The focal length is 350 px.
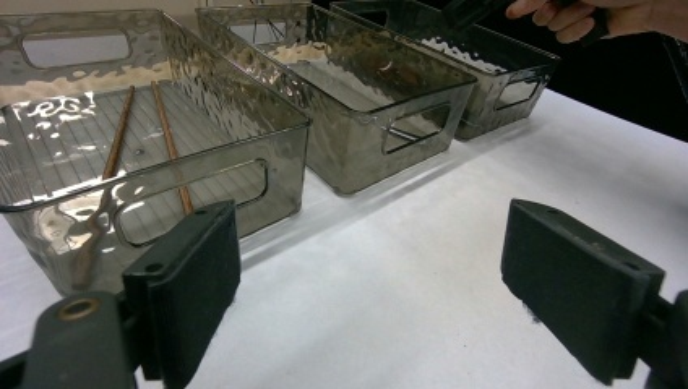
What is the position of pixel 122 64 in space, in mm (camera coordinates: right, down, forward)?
(-226, -134, 357)

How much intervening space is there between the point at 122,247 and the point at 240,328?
74 mm

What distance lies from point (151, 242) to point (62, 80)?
25.8 centimetres

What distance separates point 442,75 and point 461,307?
0.737 feet

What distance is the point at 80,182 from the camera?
25.5cm

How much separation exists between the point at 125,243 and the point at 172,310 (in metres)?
0.136

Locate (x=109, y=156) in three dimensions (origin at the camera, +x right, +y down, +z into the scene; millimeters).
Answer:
(-183, -30, 273)

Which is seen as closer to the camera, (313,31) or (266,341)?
(266,341)

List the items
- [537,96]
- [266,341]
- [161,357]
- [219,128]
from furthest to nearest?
[537,96]
[219,128]
[266,341]
[161,357]

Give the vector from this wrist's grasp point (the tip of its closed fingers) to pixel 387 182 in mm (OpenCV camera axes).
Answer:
(28, -19, 195)

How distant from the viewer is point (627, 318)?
0.206 feet

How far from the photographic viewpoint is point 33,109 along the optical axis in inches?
12.52

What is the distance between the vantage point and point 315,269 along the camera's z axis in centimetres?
22.8

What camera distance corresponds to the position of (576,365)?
0.200 metres

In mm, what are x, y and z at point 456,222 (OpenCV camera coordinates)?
(90, 22, 281)

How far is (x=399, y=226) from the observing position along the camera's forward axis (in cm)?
26.9

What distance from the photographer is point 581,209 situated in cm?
31.7

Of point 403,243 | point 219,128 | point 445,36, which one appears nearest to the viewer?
point 403,243

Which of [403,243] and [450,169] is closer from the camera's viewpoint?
[403,243]

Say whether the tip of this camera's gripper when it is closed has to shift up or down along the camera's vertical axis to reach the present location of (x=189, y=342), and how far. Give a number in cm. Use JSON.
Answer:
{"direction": "down", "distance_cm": 2.2}

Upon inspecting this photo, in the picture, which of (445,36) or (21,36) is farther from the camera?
(445,36)

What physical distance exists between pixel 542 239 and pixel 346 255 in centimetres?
16.9

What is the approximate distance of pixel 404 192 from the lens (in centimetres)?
30.2

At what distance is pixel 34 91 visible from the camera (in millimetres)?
324

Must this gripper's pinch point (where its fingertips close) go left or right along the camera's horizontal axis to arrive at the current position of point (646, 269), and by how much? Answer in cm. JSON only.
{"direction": "right", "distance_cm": 4.4}

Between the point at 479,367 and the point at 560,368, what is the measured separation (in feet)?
0.159

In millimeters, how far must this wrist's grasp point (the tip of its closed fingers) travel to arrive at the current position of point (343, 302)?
114
